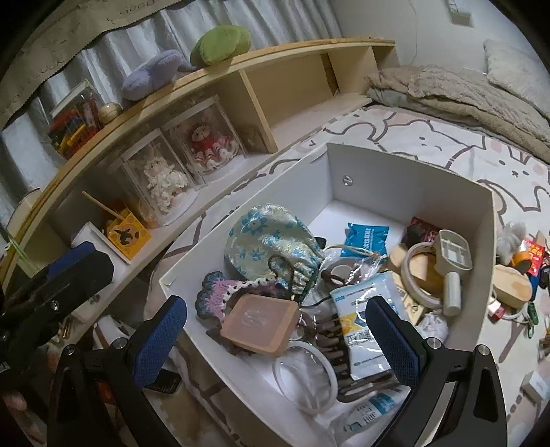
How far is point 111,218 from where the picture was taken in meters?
0.49

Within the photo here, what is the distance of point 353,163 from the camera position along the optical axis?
0.30 m

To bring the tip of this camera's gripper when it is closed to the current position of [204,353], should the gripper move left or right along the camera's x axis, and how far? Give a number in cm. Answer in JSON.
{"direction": "left", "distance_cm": 5.4}

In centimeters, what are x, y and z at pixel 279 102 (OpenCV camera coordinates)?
(1.1, -54.5, 74.6)

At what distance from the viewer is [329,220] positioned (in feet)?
1.15

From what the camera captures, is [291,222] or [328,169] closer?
[291,222]

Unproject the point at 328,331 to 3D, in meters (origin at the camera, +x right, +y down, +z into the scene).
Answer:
(0.050, 0.093, 0.187)

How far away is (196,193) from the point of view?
533 millimetres

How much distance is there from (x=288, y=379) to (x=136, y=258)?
0.44 meters

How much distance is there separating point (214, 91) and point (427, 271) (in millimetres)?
601

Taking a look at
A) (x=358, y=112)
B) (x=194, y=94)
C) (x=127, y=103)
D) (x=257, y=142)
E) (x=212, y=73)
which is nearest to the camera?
(x=127, y=103)

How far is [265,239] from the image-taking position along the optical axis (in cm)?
23.7

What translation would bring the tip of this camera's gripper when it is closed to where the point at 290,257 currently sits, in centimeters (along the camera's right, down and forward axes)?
(1.4, -1.3, 10.5)

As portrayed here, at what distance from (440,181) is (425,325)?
0.18m

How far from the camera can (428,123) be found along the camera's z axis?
49.6 centimetres

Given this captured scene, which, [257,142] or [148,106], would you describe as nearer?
[148,106]

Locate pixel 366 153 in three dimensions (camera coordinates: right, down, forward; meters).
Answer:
(0.130, -0.118, 0.271)

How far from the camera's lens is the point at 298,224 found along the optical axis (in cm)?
23.0

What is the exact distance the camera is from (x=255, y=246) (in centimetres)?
23.7

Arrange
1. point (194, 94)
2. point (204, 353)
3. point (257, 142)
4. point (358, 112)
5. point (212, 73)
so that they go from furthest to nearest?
1. point (358, 112)
2. point (257, 142)
3. point (194, 94)
4. point (212, 73)
5. point (204, 353)

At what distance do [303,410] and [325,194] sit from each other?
325mm

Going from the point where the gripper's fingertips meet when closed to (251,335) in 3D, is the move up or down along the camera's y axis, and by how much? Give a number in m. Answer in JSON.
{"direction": "down", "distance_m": 0.063}

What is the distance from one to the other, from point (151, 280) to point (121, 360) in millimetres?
411

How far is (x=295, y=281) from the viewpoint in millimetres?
236

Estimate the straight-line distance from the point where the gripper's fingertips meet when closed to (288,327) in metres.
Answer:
0.08

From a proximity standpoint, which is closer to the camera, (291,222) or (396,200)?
(291,222)

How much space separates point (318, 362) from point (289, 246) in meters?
0.14
